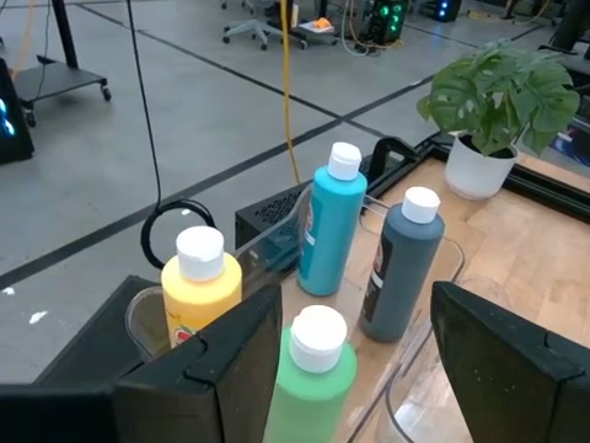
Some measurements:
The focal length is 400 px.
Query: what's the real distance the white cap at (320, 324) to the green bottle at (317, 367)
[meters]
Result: 0.022 m.
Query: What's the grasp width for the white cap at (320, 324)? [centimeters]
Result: 2.5 cm.
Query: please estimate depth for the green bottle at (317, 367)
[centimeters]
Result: 20.1 cm.
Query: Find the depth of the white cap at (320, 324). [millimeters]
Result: 200 mm.
